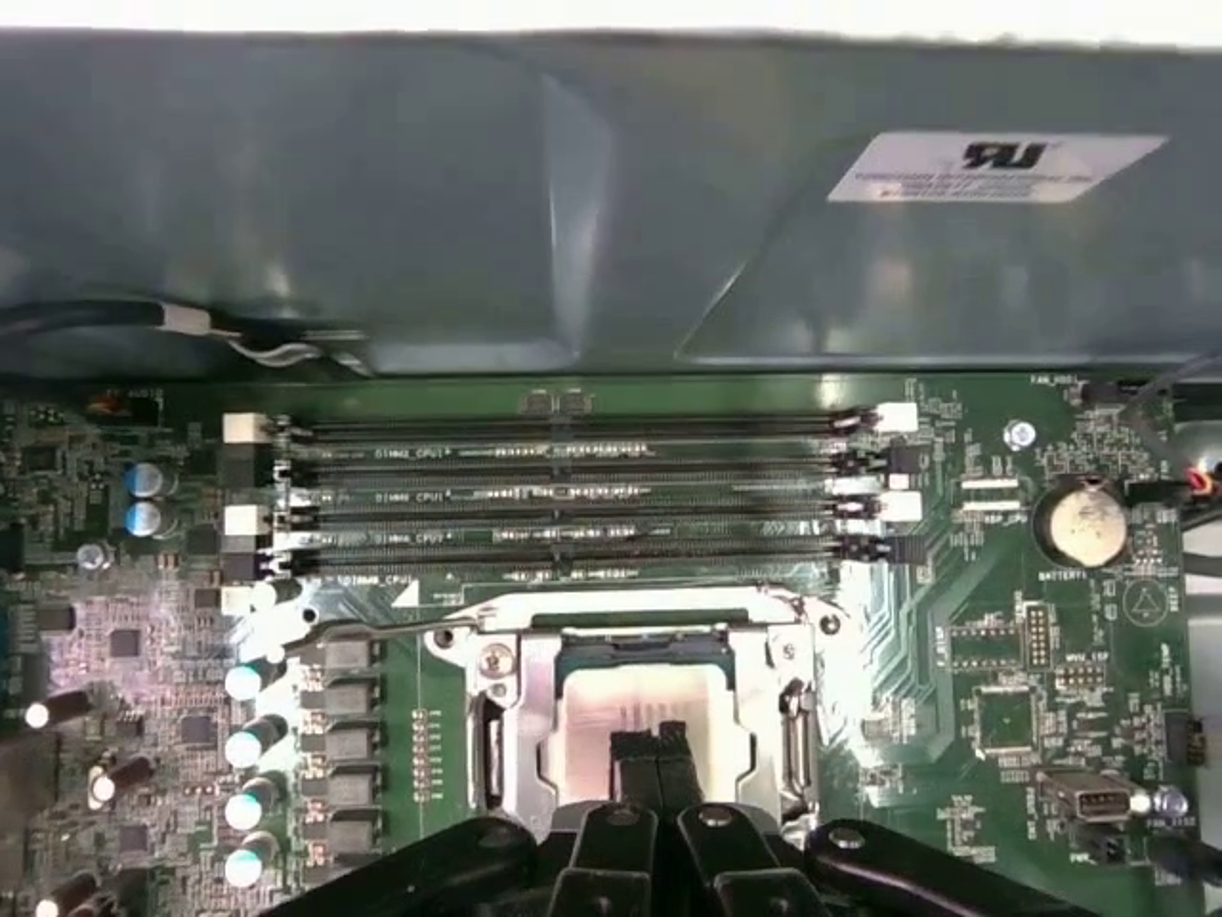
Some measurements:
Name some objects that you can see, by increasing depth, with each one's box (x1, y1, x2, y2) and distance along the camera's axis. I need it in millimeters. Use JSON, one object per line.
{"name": "black cable", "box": [0, 300, 162, 338], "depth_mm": 122}
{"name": "cylindrical capacitor", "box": [223, 831, 279, 888], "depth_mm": 168}
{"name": "cylindrical capacitor", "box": [25, 690, 94, 730], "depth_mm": 168}
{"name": "cylindrical capacitor", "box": [225, 714, 288, 768], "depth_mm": 169}
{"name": "cylindrical capacitor", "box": [90, 755, 155, 804], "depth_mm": 170}
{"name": "cylindrical capacitor", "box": [223, 659, 286, 701], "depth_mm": 170}
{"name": "cylindrical capacitor", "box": [124, 501, 178, 539], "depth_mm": 171}
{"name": "cylindrical capacitor", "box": [124, 462, 178, 499], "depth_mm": 172}
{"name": "cylindrical capacitor", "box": [223, 774, 283, 831], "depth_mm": 172}
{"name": "cylindrical capacitor", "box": [250, 579, 302, 611], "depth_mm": 172}
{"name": "cylindrical capacitor", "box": [74, 543, 115, 573], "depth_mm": 176}
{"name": "green motherboard", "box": [0, 373, 1203, 917], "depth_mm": 178}
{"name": "metal USB port", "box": [1037, 770, 1140, 823], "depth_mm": 178}
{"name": "black RAM slot", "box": [306, 409, 874, 445], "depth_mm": 186}
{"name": "cylindrical capacitor", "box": [1153, 785, 1191, 820], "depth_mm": 191}
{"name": "black cable", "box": [1182, 554, 1222, 579], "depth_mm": 212}

